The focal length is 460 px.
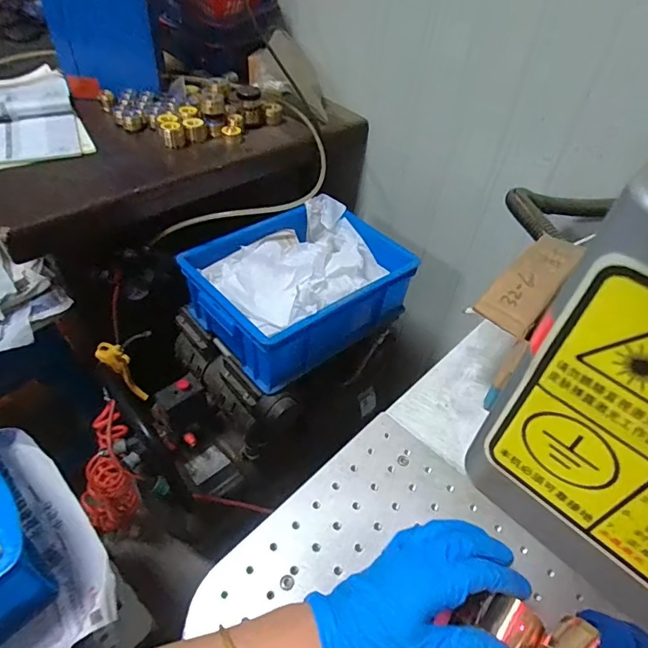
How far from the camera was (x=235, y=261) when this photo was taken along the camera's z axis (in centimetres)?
79.9

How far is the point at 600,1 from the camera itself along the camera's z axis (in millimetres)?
638

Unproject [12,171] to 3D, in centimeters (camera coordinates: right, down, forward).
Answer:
(-46.7, -22.8, 69.7)

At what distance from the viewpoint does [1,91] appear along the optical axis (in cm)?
85.5

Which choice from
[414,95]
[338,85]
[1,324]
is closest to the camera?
[1,324]

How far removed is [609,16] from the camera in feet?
2.111

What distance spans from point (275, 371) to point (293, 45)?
67.4cm

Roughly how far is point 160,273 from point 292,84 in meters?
0.420

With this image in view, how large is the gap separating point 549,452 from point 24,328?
31.92 inches

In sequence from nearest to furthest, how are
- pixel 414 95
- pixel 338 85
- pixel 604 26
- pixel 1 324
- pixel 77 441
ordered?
1. pixel 604 26
2. pixel 1 324
3. pixel 414 95
4. pixel 338 85
5. pixel 77 441

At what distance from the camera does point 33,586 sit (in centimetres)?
38.6

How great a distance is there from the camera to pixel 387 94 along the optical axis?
33.46 inches

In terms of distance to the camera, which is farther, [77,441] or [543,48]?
[77,441]

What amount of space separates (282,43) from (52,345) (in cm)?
72.7

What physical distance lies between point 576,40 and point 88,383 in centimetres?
123.3

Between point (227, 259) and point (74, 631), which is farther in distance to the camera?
point (227, 259)

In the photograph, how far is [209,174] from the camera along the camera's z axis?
2.550 ft

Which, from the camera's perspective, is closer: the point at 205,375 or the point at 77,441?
the point at 205,375

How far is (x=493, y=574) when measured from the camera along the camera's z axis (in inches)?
12.21

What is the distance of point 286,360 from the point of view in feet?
2.289

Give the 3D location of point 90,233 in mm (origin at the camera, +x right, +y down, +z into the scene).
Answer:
(-357, -139, 711)

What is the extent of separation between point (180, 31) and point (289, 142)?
390 millimetres

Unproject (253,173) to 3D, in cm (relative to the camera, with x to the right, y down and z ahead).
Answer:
(-12.4, -26.5, 81.5)
